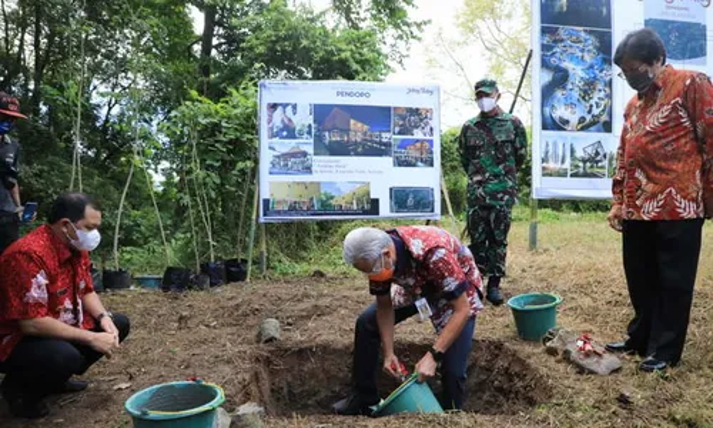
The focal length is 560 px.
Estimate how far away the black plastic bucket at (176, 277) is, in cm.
580.5
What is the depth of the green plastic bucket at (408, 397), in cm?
263.5
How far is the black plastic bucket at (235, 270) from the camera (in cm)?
618.4
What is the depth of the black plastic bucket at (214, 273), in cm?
599.2
